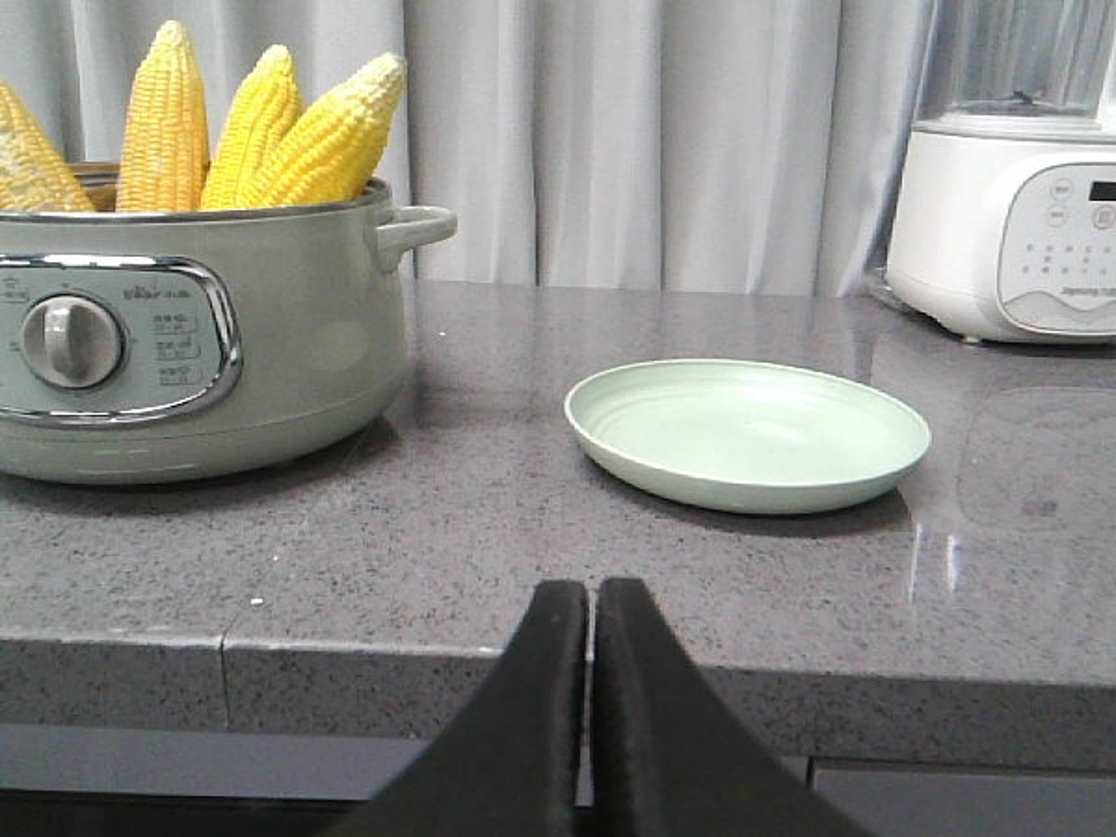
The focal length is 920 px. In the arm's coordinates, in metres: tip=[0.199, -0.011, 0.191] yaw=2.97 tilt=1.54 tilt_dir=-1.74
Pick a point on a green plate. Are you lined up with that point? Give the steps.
Green plate: pixel (748, 432)
Where the gripper would land, going straight down: below the image
Offset right in the image ≈ 0.099 m
Offset up in the image ≈ 0.388 m
Image right, in the arm's axes = (cos(yaw), sin(yaw)) = (cos(2.97), sin(2.97)) = (-0.985, 0.171)
Image up, in the arm's axes = (-sin(yaw), cos(yaw)) = (-0.171, -0.985)
Move = offset right · image right + offset up · image up = 0.099 · (-0.985, 0.171) + 0.388 · (-0.171, -0.985) = (-0.164, -0.365) m
Goal = tip + move = (0.199, -0.011) + (-0.164, -0.365) = (0.035, -0.376) m
Distance to move = √((-0.164)² + (-0.365)²) = 0.400 m
Lined up (within 0.02 m)? 0.400 ≥ 0.02, so no
